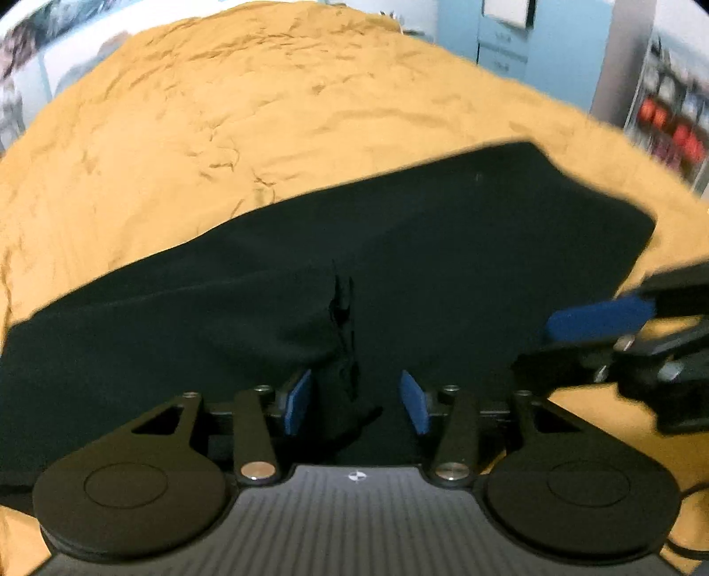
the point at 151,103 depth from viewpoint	23 in
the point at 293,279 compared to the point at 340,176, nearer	the point at 293,279
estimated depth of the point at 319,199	11 in
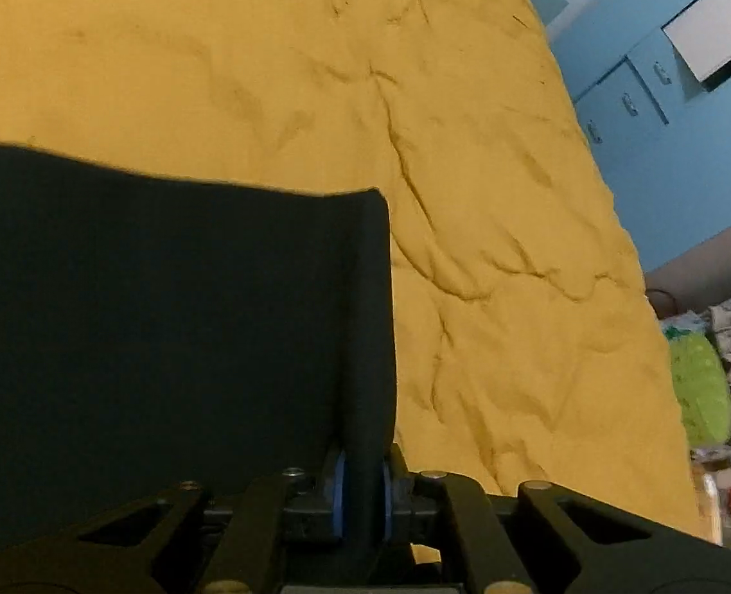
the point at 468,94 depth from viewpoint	16 in
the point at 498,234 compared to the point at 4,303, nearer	the point at 4,303
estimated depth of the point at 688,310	58 in
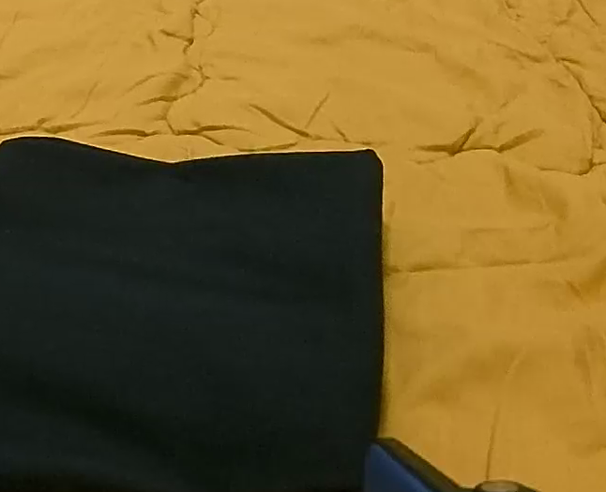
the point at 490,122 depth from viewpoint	20 in
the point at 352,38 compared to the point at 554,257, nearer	the point at 554,257
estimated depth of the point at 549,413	11 in
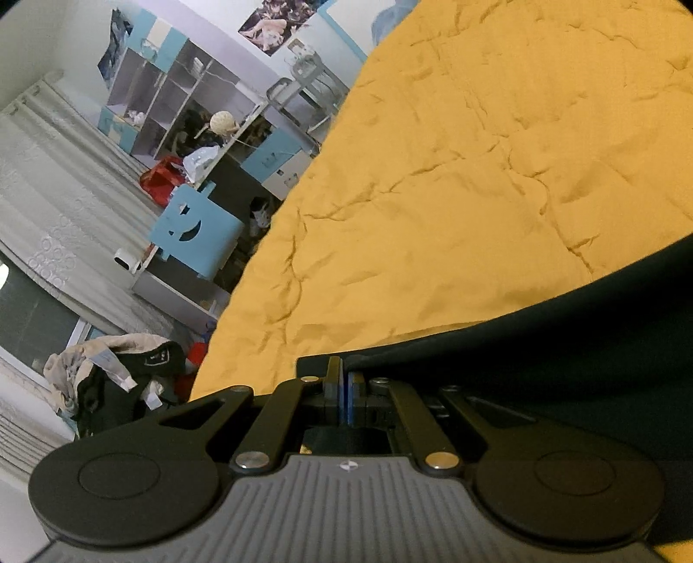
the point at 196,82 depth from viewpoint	61 in
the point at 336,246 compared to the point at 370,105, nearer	the point at 336,246
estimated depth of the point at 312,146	62 in
